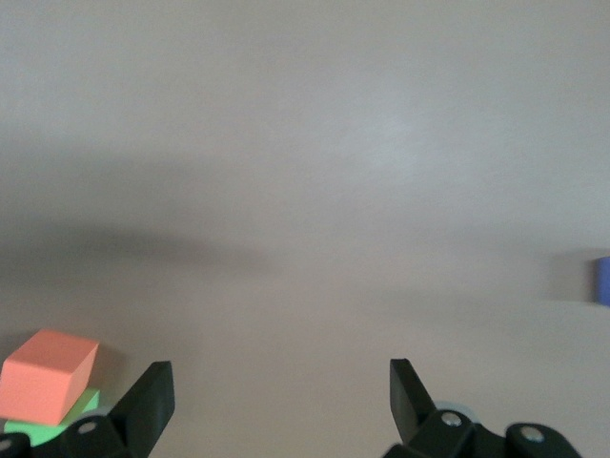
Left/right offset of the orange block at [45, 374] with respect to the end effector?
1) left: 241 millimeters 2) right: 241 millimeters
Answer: 1
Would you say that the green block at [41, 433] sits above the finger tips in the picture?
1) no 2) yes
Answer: 1
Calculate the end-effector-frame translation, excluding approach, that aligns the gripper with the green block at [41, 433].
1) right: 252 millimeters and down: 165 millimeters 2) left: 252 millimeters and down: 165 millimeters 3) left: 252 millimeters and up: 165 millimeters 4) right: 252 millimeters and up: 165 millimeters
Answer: 2
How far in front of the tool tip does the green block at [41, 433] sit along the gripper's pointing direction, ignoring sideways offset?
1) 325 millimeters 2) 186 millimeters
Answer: 2
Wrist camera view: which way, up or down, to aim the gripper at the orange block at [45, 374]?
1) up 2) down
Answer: 2
